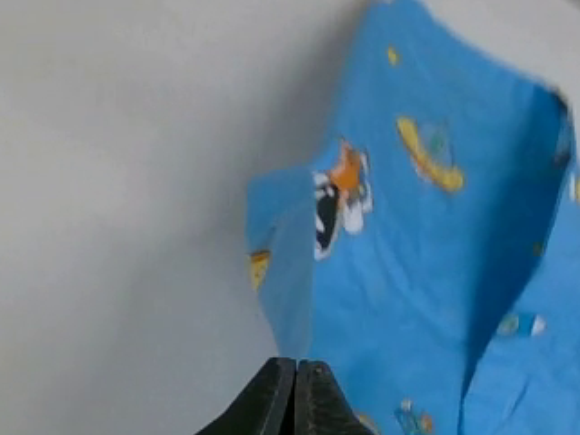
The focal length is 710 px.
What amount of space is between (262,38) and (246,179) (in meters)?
0.084

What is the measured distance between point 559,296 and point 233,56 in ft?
0.766

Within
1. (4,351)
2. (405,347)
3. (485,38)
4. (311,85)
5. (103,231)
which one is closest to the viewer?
(4,351)

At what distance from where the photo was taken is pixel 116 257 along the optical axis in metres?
0.354

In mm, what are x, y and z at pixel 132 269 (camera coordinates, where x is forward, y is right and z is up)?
(355, -78, -27)

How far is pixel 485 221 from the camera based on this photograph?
41.3cm

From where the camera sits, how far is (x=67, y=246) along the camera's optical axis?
34.8 cm

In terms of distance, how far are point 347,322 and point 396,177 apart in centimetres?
8.7

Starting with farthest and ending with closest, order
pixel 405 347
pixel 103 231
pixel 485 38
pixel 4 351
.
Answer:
pixel 485 38 > pixel 405 347 > pixel 103 231 > pixel 4 351

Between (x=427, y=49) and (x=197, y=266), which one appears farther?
(x=427, y=49)

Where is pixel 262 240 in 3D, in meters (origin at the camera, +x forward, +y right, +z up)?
(0.368, -0.014, -0.013)

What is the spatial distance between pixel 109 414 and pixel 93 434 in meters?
0.012

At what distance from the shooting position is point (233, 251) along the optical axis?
373mm

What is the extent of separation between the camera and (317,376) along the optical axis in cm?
12.6

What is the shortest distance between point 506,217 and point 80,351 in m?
0.251

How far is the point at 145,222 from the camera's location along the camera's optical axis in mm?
363

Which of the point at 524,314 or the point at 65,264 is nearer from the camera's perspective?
the point at 65,264

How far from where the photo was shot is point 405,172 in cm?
40.4

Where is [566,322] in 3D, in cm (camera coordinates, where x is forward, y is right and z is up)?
(41.0, 16.5, -6.2)

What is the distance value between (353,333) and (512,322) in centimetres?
9.8

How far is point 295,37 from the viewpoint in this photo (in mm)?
417

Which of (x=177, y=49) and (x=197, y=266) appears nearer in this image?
(x=197, y=266)

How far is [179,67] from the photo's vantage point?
390mm
